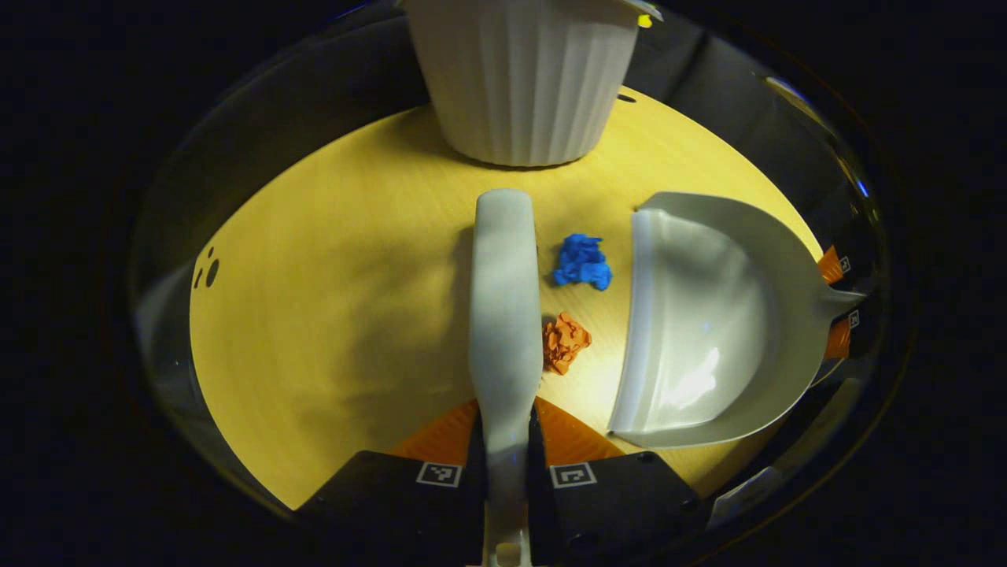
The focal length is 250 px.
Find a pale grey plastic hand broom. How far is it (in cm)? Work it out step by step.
Location: (504, 299)
Opposite edges: (471, 378), (540, 378)
Apparent span = 540 - 471 = 69 px
Real span ~ 3.2 cm
Depth = focal length * real span / apparent span = 250 * 3.2 / 69 = 11.6 cm
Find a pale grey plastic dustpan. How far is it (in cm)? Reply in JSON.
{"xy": [707, 322], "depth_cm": 15.0}
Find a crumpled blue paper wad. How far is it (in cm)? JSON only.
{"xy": [582, 262], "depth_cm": 16.0}
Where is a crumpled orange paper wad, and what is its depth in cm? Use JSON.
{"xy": [564, 342], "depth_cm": 14.3}
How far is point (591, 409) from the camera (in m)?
0.14
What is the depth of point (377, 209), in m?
0.20
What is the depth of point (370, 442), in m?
0.14
